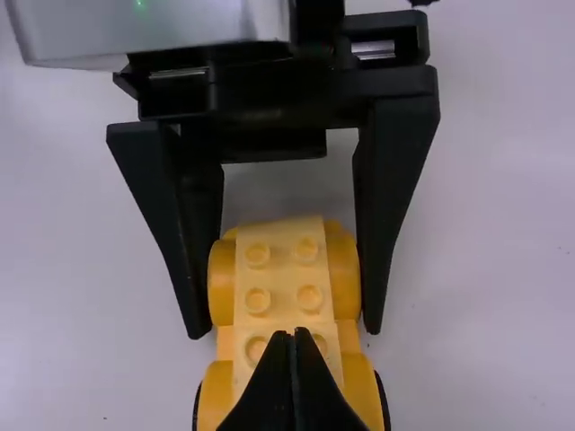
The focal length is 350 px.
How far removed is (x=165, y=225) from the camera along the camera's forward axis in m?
0.115

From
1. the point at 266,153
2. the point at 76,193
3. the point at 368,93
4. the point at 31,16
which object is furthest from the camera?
the point at 76,193

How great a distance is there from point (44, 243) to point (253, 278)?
0.128 metres

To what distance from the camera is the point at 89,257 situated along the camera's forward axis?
172 mm

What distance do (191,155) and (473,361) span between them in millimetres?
132

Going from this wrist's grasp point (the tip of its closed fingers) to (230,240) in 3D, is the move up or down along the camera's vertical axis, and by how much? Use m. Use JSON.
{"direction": "up", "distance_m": 0.027}

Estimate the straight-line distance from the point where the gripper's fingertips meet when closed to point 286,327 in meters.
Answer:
0.015

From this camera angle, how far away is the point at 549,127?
7.46 inches

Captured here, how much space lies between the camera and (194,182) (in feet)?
0.406

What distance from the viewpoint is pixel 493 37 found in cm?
23.0

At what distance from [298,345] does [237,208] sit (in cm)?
10.9

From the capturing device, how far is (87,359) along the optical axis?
5.84 inches

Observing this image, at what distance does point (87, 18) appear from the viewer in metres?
0.062

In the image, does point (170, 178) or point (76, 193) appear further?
point (76, 193)

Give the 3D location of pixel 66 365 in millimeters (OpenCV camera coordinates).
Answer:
(-94, 62, 147)

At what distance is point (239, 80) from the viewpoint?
10.3 cm

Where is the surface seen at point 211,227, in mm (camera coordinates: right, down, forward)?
(-31, 3, 141)

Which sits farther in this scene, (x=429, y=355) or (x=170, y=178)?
(x=429, y=355)

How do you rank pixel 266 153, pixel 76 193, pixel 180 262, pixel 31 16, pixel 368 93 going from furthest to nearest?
pixel 76 193
pixel 266 153
pixel 180 262
pixel 368 93
pixel 31 16

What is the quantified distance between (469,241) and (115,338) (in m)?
0.164

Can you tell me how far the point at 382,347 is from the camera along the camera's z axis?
0.142m

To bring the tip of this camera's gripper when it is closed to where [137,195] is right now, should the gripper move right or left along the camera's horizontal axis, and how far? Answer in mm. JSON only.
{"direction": "left", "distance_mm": 49}

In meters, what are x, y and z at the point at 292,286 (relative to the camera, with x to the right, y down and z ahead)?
(0.001, 0.022, 0.115)

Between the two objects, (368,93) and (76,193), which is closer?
(368,93)

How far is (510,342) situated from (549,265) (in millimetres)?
41

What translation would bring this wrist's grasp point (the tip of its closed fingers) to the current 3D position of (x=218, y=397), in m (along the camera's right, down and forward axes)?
(-0.021, 0.018, 0.009)

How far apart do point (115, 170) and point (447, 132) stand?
187 mm
